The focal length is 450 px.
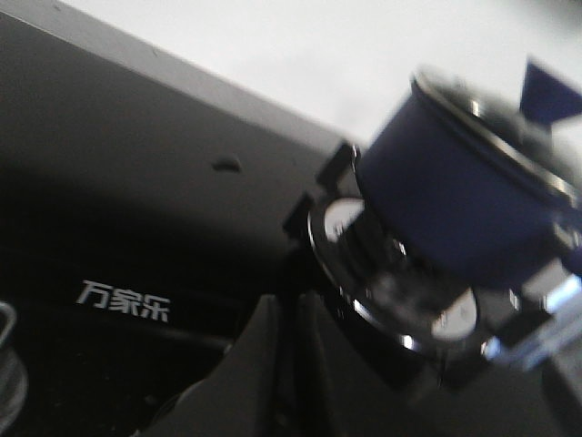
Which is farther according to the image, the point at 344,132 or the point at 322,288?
the point at 344,132

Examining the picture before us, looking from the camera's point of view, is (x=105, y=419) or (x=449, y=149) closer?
(x=105, y=419)

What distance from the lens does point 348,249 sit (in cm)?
36.7

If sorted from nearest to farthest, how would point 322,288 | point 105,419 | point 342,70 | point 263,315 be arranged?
point 263,315, point 105,419, point 322,288, point 342,70

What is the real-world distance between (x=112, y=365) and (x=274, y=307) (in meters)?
0.143

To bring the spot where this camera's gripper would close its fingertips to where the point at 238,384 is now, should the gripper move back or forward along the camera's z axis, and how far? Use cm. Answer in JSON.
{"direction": "back", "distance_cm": 4.4}

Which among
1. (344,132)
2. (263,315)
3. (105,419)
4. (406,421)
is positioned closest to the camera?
(406,421)

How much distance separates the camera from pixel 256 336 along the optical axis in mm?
89

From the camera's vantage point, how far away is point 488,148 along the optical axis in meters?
0.250

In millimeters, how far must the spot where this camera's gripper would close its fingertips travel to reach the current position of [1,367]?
119

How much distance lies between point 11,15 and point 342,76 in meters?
0.355

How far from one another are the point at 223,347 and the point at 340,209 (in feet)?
0.663

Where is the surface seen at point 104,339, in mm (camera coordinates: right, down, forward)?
(-91, 67, 219)

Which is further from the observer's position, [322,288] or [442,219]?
[322,288]

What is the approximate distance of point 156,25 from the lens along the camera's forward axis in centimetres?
50.7

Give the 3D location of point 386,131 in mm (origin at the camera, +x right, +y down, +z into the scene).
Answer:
(69, -50, 327)

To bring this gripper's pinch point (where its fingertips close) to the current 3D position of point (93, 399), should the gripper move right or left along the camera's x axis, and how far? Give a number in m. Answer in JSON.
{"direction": "left", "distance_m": 0.085}

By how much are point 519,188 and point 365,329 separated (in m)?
0.133

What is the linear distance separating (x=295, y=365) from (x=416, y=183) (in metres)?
0.198

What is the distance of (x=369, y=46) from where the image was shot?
545 mm

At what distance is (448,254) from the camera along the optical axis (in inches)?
11.06

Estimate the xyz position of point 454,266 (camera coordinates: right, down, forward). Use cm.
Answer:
(10.2, 4.2, 28.3)

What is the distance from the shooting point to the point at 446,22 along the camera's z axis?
0.538 meters

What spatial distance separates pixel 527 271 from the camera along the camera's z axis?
0.903 ft

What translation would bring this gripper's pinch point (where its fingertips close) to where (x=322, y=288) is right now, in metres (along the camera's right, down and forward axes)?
(0.023, 0.032, 0.213)

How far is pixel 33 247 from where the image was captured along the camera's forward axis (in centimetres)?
23.9

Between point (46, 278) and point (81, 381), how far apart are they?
5.9 cm
